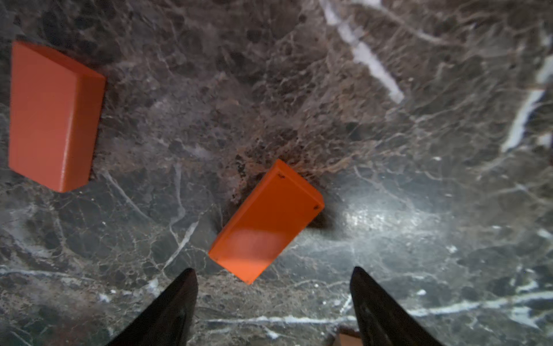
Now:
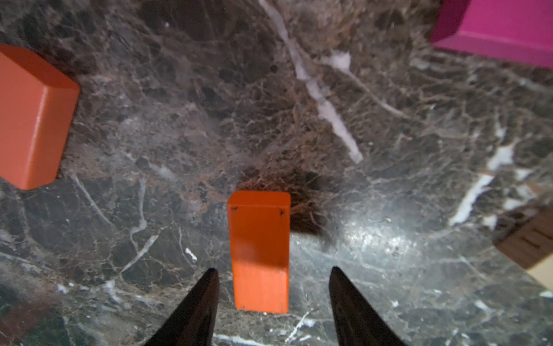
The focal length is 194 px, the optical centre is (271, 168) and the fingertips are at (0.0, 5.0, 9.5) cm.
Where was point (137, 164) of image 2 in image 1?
[171, 149]
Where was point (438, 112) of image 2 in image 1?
[479, 31]
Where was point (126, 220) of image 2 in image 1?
[163, 211]
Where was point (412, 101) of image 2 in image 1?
[450, 25]
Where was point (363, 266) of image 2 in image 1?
[414, 214]
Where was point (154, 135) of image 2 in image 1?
[186, 114]
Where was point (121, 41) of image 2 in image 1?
[143, 20]
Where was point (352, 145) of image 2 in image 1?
[392, 85]
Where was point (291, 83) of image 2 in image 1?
[322, 30]
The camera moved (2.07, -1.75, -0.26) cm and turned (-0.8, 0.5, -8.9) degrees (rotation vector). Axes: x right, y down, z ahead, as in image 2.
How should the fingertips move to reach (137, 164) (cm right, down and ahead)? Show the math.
In image 1: (171, 149)
Lens distortion: small
Without the rotation = (171, 149) rotated by (0.8, -0.5, 8.9) degrees = (173, 131)
Disparity in x = 173 − 137 = 36 px
Pixels from centre = 173 − 271 = -98 px
Depth = (focal length × move right − pixels from centre × move ahead) ÷ disparity = (194 × 2.07 − (-98) × (-0.26)) ÷ 36 = (401.58 − 25.48) ÷ 36 = 376.1 ÷ 36 = 10.4 cm
Right of the camera = (x − centre x) × depth ÷ focal length = (137 − 271) × 10.4 ÷ 194 = -7.2 cm
Down from the camera = (y − centre y) × depth ÷ focal length = (164 − 168) × 10.4 ÷ 194 = -0.2 cm
Offset = (right, down, depth) − fingertips = (-7.2, -0.2, 10.4) − (0.0, 5.0, 9.5) = (-7.2, -5.2, 0.9) cm
Between the fingers? no
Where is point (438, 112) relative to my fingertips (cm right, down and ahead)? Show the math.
In image 1: (479, 31)
Lens distortion: small
Without the rotation = (479, 31) rotated by (0.8, -0.5, 8.9) degrees = (496, 62)
Disparity in x = 496 − 438 = 58 px
Pixels from centre = 496 − 271 = 225 px
Depth = (focal length × move right − pixels from centre × move ahead) ÷ disparity = (194 × 2.07 − 225 × (-0.26)) ÷ 58 = (401.58 − (-58.5)) ÷ 58 = 460.08 ÷ 58 = 7.9 cm
Right of the camera ≈ 6.9 cm
Down from the camera ≈ -2.1 cm
Offset = (right, down, depth) − fingertips = (6.9, -2.1, 7.9) − (0.0, 5.0, 9.5) = (6.9, -7.1, -1.6) cm
Between the fingers? no
